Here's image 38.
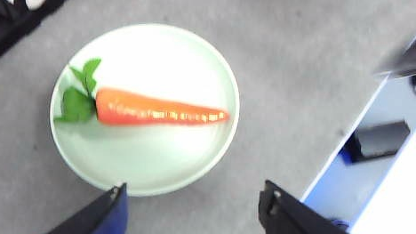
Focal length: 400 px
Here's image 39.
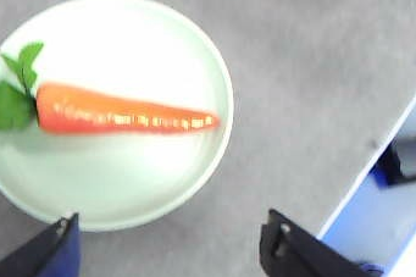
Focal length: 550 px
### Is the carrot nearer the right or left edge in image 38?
left

